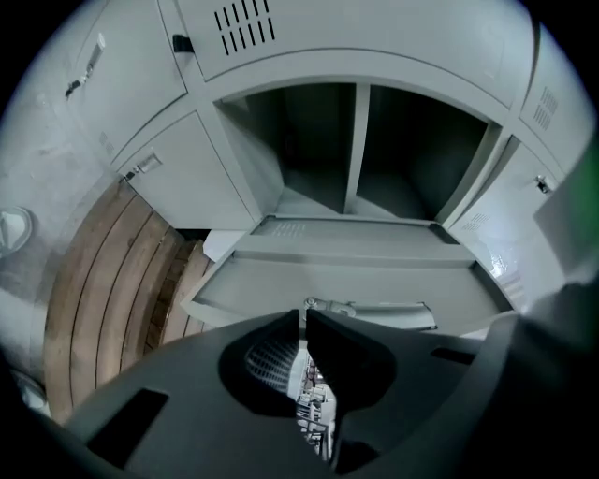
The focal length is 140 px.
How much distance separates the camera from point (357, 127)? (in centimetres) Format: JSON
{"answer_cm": 18.6}

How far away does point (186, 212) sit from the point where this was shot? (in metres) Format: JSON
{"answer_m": 0.345}

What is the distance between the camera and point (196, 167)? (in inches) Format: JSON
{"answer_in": 8.7}

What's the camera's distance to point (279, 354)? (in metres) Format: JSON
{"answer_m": 0.077}

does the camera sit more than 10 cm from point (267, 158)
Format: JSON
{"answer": true}

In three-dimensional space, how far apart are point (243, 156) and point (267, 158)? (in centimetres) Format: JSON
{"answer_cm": 11.4}

